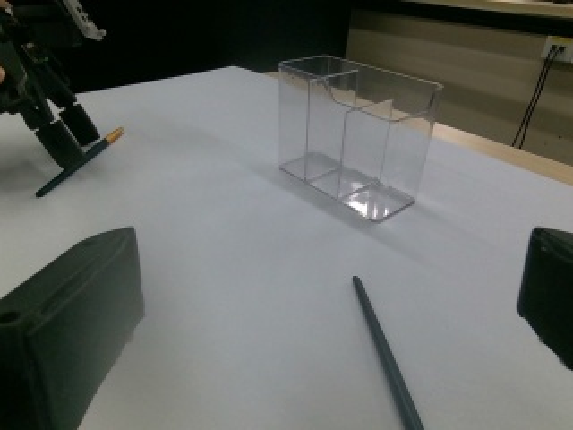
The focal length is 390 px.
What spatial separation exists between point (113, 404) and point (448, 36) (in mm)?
1609

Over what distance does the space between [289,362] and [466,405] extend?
0.289 ft

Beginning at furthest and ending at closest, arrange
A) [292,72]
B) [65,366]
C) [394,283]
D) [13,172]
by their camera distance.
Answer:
[13,172], [292,72], [394,283], [65,366]

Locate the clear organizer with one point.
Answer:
(357, 135)

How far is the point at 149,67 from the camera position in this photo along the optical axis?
887 millimetres

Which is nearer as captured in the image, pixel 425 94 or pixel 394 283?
pixel 394 283

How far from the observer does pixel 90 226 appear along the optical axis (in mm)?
302

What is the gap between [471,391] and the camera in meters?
0.19

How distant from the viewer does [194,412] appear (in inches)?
7.12

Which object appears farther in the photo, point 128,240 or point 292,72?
point 292,72

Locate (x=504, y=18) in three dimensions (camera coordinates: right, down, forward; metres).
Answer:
(0.554, -0.500, 0.973)

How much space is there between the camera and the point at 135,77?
87.0 cm

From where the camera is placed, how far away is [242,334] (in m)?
0.22

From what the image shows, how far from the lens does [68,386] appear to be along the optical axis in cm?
6.1

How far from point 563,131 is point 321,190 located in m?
1.33

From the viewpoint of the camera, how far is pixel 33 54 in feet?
1.08

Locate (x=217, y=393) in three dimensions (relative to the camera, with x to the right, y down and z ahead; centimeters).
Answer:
(-3.3, 8.7, 18.9)

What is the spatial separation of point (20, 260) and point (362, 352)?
9.27 inches
